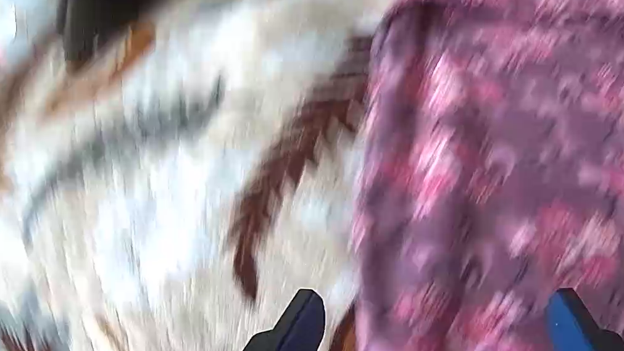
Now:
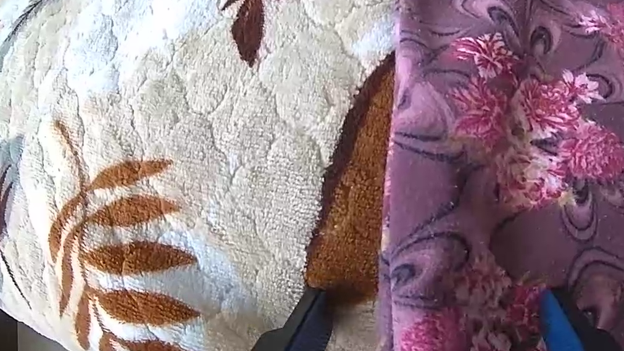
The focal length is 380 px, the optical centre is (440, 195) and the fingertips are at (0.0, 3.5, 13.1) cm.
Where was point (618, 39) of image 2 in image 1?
[545, 249]
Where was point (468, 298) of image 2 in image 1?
out of view
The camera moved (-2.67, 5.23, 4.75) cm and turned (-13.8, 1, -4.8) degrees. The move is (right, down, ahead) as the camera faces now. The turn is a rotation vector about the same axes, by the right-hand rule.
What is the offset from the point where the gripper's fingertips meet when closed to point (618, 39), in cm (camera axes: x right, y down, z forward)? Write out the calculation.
Same point in image 1: (545, 249)
Lens distortion: too large to triangulate
Estimated depth ≈ 13.8 cm
Right of the camera ≈ 7.5 cm
Down from the camera ≈ -6.6 cm
From the fingertips = (right, down, depth) − fingertips = (7.5, -6.6, 13.8) − (0.0, 3.5, 13.1) = (7.5, -10.1, 0.7) cm
Would the fingertips close on that exact spot? no
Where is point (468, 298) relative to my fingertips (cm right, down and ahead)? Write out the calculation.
Same point in image 1: out of view, so can't triangulate
Estimated depth ≈ 10.1 cm
Right of the camera = (x − centre x) × depth ÷ focal length = (468 − 440) × 10.1 ÷ 380 = 0.7 cm
Down from the camera = (y − centre y) × depth ÷ focal length = (298 − 195) × 10.1 ÷ 380 = 2.7 cm
From the fingertips = (right, down, depth) − fingertips = (0.7, 2.7, 10.1) − (0.0, 3.5, 13.1) = (0.7, -0.8, -3.0) cm
Would the fingertips close on that exact spot? maybe
